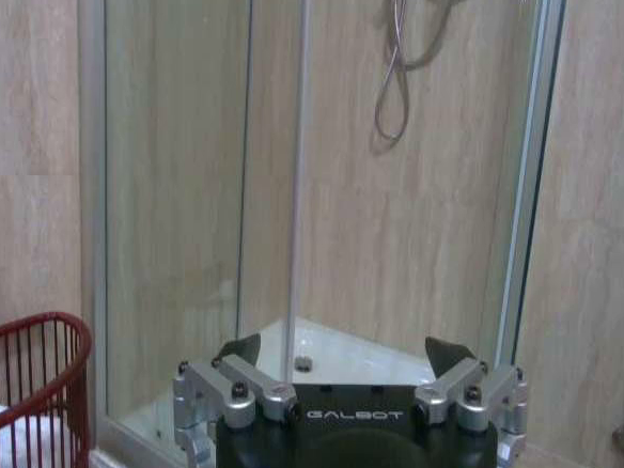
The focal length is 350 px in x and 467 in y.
[INFO] the spot at (570, 120) z distance from camera: 1.03 m.
[INFO] dist the spot at (415, 323) to the spot at (311, 186): 0.56 m.
[INFO] the spot at (156, 201) z-depth: 0.72 m.
